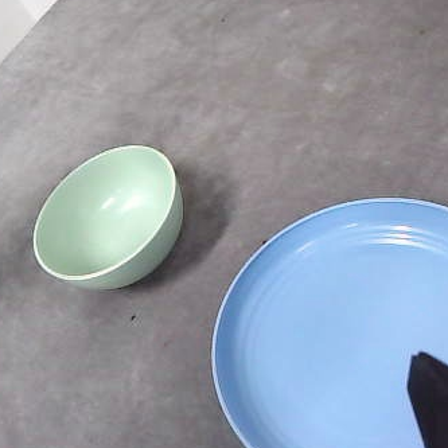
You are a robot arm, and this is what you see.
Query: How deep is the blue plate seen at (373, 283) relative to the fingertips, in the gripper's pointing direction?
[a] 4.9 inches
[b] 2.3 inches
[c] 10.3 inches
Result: c
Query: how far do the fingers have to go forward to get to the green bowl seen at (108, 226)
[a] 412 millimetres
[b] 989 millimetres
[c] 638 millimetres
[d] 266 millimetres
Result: a
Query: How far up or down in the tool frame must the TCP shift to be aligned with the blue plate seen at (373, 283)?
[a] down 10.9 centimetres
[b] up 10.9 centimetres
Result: a
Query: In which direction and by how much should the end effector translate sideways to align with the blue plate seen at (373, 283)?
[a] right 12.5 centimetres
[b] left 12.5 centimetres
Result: a
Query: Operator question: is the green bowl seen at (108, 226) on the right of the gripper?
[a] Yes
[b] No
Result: b
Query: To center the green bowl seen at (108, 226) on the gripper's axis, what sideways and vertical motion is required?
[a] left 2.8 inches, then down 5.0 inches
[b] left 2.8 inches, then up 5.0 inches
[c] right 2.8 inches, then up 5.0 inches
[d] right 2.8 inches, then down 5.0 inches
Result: a
